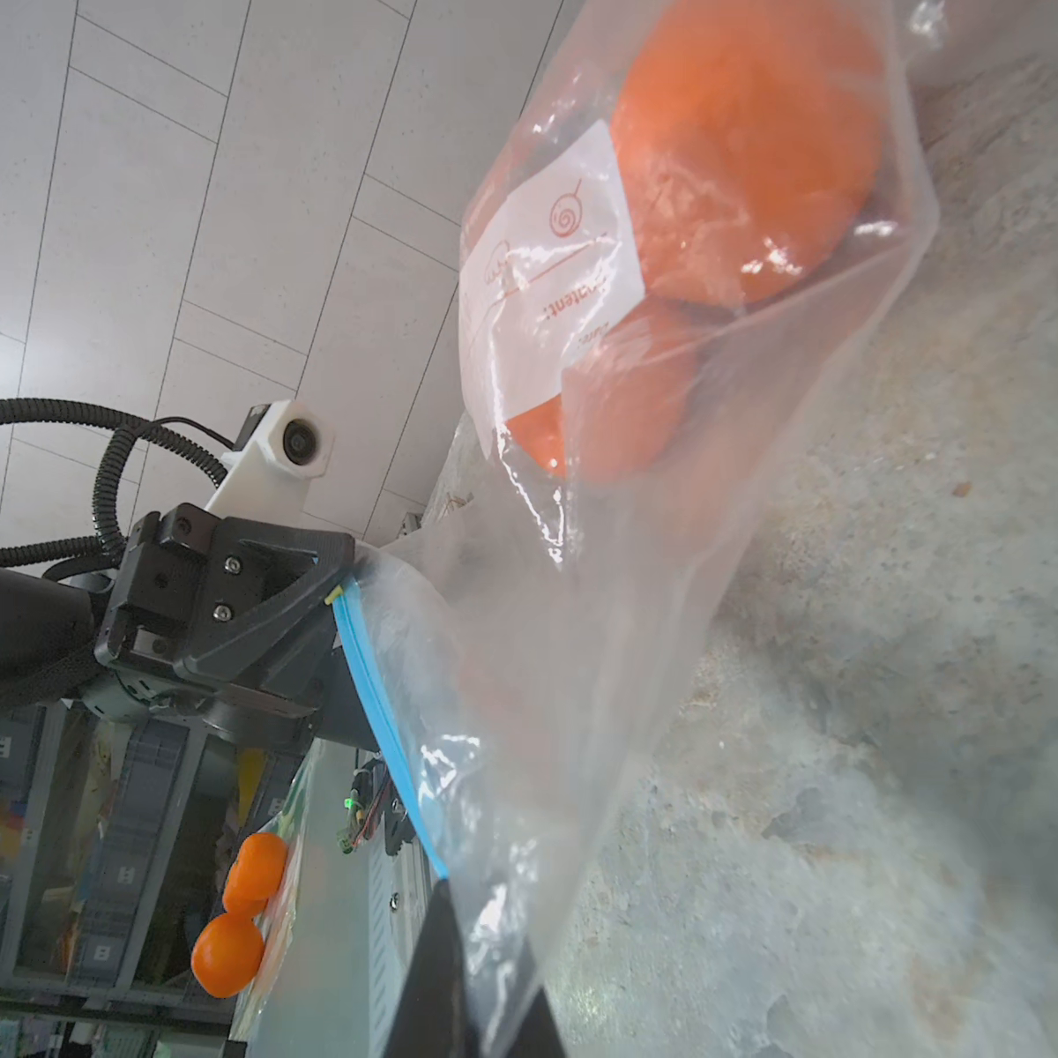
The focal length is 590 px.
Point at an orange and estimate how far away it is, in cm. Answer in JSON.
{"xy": [232, 942], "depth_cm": 67.1}
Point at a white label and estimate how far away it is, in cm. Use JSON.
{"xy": [549, 277], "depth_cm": 19.6}
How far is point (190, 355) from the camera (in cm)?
63.5
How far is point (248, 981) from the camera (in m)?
0.687
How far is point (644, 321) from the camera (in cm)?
18.6
